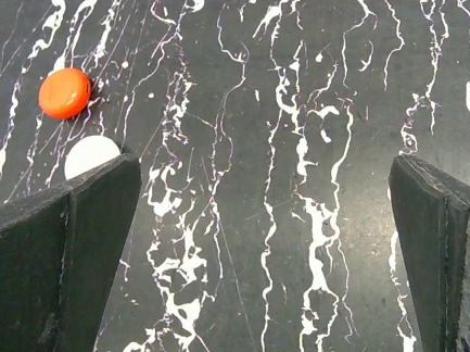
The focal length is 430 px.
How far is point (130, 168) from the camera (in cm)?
14.1
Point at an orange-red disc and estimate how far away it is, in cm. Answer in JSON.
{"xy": [65, 89], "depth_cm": 38.9}
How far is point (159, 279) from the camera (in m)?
0.323
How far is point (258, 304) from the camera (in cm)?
29.7
